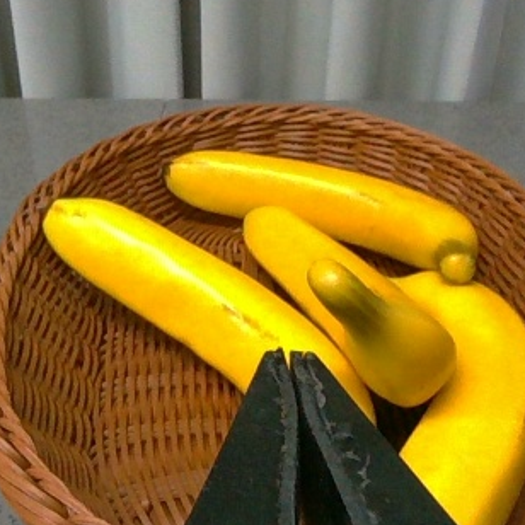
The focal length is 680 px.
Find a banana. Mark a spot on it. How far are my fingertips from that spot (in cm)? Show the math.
Where the fingertips would meet: pixel (263, 366), depth ≈ 10.0 cm
Banana: pixel (169, 282), depth ≈ 29.4 cm
Ahead = object depth − fingertip depth = 29.4 − 10.0 = 19.4 cm
Right of the fingertips ≈ -2.5 cm
Down from the fingertips ≈ 0.7 cm
Straight-line distance = √(ahead² + right² + down²) = √(19.4² + (-2.5)² + 0.7²) = 19.6 cm
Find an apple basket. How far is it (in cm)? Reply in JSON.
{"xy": [98, 420], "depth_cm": 28.2}
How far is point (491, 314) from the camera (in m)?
0.28
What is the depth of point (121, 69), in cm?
65.3
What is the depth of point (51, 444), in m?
0.24
